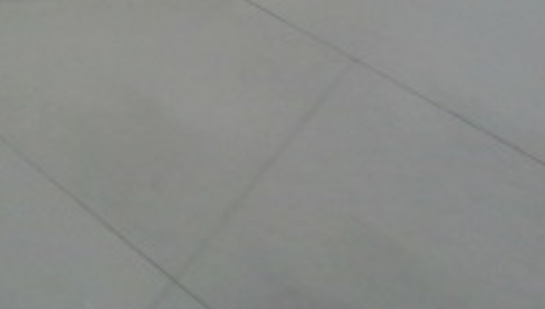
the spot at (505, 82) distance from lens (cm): 19.5
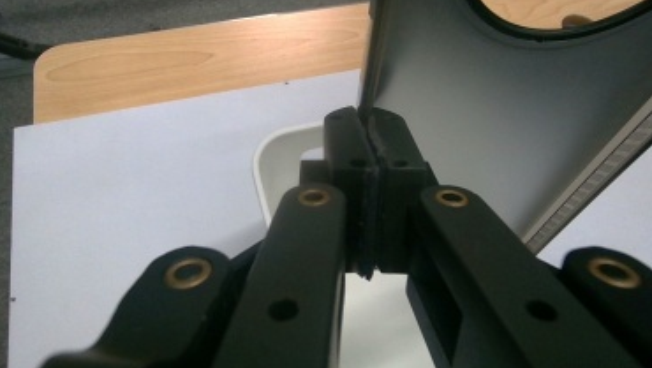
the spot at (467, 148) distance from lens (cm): 14.8
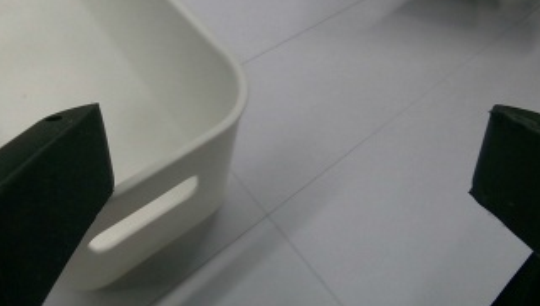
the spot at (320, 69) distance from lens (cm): 25.3
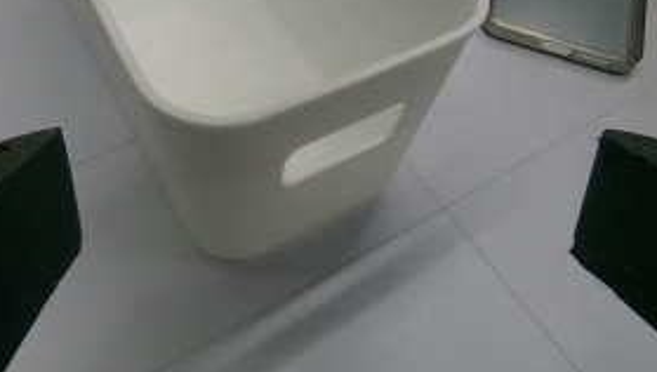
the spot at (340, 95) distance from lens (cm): 12.1
